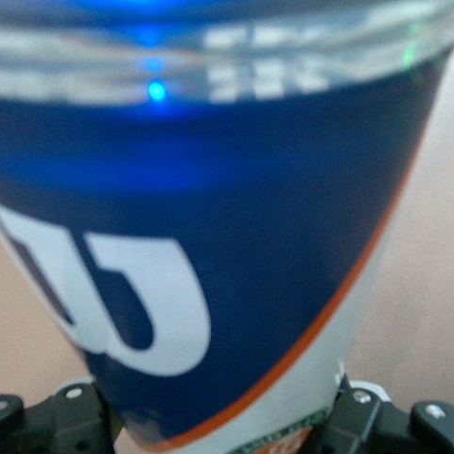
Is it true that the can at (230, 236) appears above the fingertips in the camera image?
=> Yes.
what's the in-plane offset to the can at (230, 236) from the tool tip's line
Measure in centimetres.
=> It needs 0.7 cm to the right and 7.1 cm up.
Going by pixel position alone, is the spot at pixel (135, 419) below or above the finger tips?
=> In the image, the spot at pixel (135, 419) is below the finger tips.
